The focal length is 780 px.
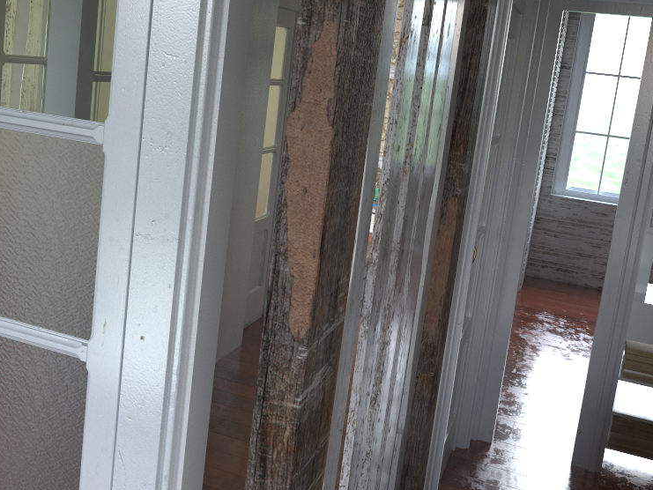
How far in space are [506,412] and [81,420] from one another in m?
3.27

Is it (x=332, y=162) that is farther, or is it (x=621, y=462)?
(x=621, y=462)

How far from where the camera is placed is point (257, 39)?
424 centimetres

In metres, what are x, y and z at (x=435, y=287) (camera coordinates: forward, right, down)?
(2.32, 0.32, 0.12)

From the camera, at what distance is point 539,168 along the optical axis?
6.69m

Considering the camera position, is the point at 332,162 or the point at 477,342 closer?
the point at 332,162

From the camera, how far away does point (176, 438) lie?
4.97 ft

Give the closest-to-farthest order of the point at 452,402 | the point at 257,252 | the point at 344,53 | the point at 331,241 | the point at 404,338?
the point at 344,53 → the point at 331,241 → the point at 404,338 → the point at 452,402 → the point at 257,252

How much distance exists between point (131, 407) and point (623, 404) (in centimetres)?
307

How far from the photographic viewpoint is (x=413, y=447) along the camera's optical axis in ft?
7.99

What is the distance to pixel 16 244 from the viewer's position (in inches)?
61.1

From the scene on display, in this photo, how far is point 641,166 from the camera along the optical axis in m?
3.58

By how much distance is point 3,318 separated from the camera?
1.59 metres

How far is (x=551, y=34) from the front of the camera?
359cm

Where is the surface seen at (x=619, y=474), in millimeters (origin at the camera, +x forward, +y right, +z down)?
(3908, 1393, 1089)

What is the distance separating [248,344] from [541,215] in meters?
3.68

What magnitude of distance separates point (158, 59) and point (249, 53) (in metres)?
2.91

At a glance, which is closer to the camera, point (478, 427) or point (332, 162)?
point (332, 162)

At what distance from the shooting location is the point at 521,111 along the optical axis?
3.57 meters

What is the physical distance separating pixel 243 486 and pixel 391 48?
7.97 feet

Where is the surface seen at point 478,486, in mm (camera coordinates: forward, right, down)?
(3607, 673, 1069)

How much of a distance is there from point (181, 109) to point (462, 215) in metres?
1.23

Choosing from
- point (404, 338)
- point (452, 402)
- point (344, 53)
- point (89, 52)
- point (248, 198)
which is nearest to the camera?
point (344, 53)
